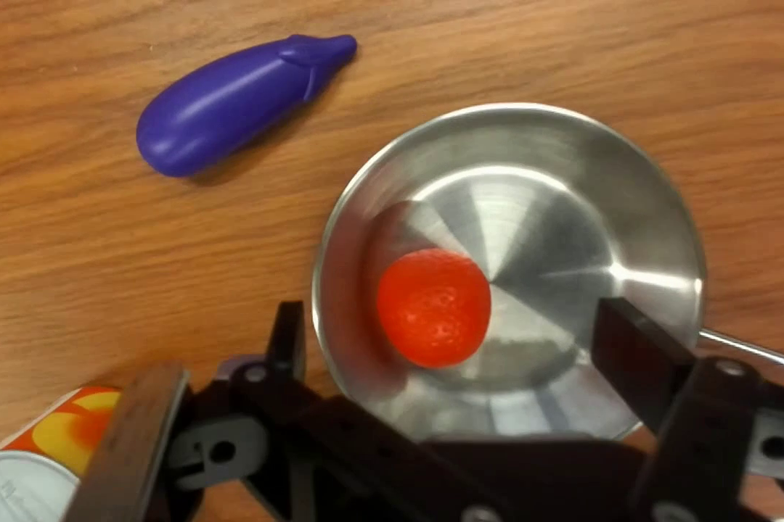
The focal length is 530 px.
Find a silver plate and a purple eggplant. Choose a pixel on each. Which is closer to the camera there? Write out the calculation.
Silver plate: at (539, 232), depth ≈ 21.7 cm
Purple eggplant: at (226, 109), depth ≈ 19.4 cm
Comparison: 19.4 < 21.7
Answer: purple eggplant
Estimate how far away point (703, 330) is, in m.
0.216
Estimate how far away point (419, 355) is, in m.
0.213
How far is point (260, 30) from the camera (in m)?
0.212
